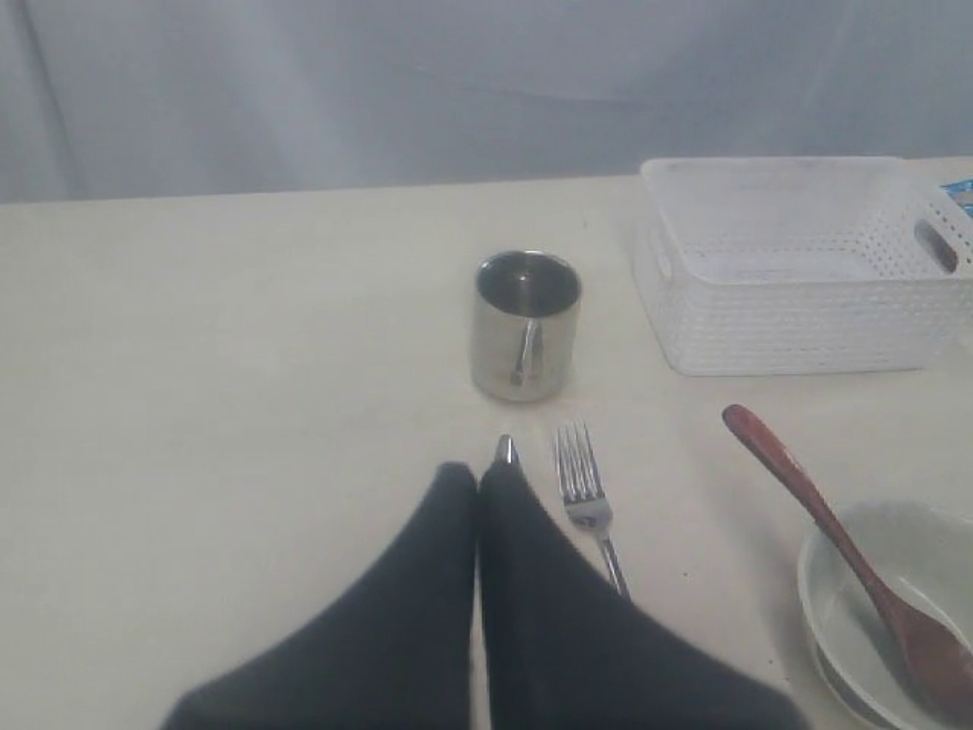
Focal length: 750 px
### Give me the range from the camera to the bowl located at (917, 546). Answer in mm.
387 mm

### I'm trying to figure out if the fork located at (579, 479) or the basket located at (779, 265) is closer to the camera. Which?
the fork

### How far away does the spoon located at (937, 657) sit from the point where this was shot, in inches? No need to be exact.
14 in

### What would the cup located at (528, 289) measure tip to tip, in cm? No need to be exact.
10 cm

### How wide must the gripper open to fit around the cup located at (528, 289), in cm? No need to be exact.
6 cm

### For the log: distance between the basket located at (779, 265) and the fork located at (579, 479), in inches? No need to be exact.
12 in

